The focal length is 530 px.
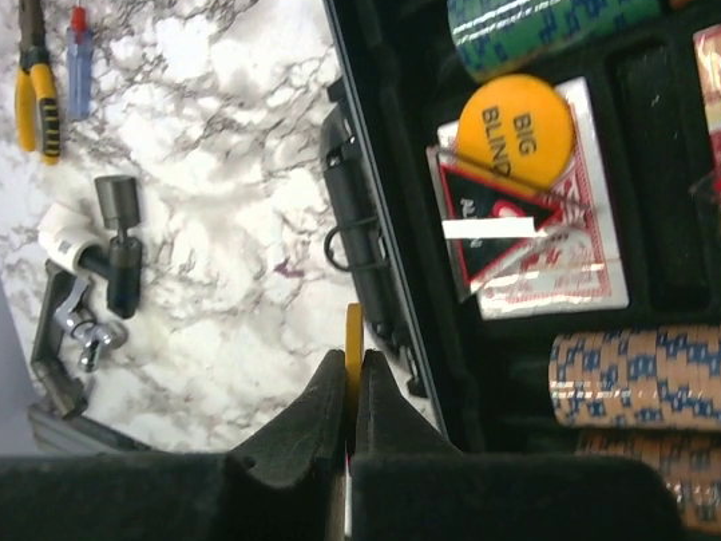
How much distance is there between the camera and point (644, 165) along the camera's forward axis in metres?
0.199

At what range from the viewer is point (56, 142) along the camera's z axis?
19.02 inches

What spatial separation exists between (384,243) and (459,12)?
98mm

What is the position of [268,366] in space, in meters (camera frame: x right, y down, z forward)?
(-0.069, 0.072, 0.396)

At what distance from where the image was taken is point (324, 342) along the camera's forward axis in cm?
35.3

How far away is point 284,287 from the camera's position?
0.362 meters

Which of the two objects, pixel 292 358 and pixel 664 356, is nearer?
pixel 664 356

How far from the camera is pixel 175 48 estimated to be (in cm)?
36.6

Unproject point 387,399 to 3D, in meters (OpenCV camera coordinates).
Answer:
(0.005, 0.025, 0.102)

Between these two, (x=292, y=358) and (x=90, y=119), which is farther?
(x=90, y=119)

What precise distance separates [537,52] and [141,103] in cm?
31.6

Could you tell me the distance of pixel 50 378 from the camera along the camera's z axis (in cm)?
61.5

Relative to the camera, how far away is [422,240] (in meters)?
0.237

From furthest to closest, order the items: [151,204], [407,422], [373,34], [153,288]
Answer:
[153,288]
[151,204]
[373,34]
[407,422]

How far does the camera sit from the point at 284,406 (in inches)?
15.66

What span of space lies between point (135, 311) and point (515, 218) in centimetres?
39.3

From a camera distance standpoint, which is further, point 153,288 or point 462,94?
point 153,288

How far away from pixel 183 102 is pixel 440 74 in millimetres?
214

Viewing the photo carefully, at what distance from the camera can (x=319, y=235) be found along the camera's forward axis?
331mm

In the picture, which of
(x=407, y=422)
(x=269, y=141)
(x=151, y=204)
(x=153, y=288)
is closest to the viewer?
(x=407, y=422)

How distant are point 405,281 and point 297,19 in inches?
6.57

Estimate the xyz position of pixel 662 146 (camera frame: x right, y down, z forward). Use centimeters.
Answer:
(11.5, -4.7, 19.5)

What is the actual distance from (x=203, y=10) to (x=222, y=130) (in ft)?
0.242
